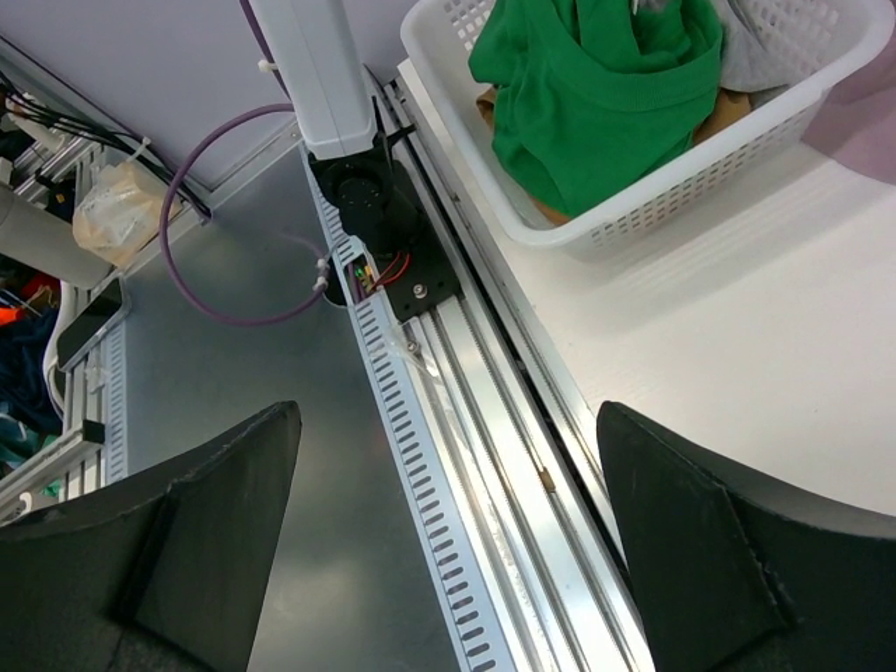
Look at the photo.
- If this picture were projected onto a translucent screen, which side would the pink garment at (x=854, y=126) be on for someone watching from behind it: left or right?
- left
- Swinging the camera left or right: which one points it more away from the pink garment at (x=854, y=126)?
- left
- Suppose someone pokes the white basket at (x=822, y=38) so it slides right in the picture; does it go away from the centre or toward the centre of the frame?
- away from the centre
